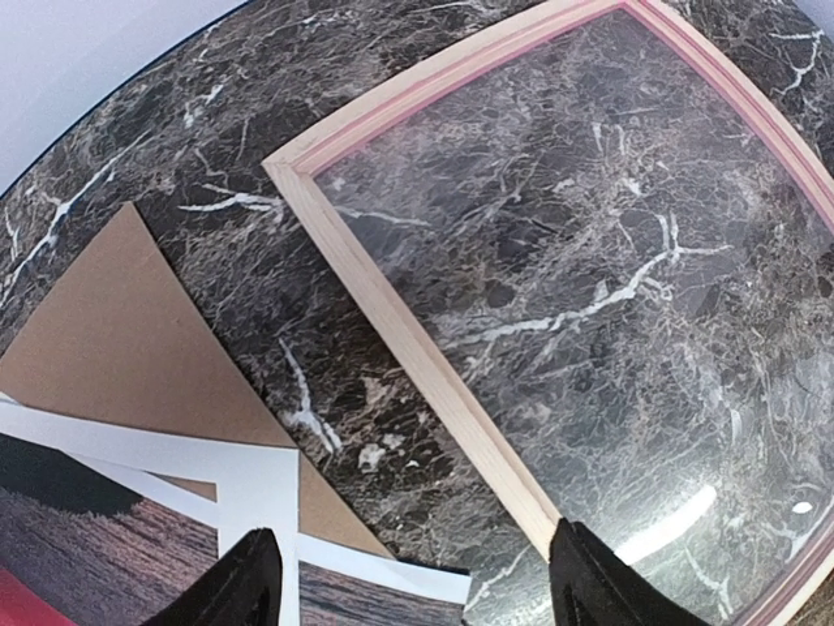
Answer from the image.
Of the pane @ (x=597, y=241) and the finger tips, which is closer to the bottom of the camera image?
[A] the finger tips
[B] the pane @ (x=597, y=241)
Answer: A
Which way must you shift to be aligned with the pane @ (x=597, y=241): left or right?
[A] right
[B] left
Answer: A
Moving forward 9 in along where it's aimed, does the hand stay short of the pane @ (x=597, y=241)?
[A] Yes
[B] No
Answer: B
